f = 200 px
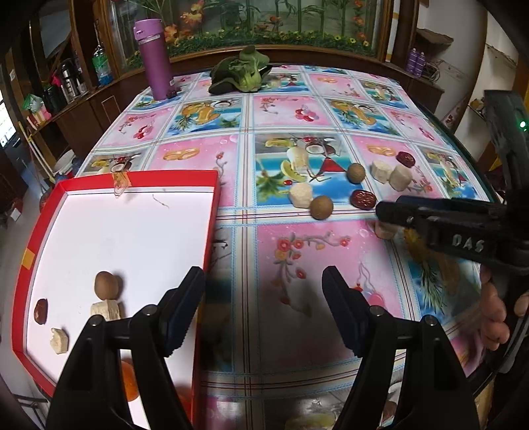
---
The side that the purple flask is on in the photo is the left.
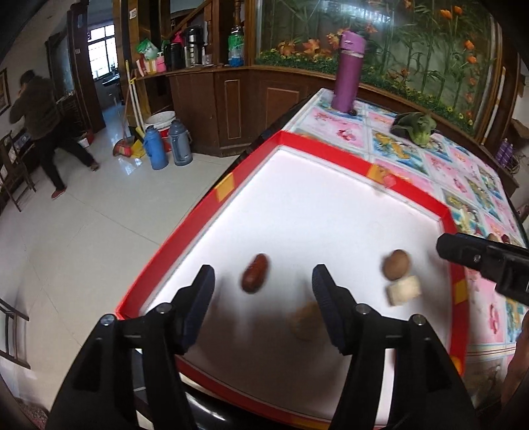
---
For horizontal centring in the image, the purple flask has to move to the left.
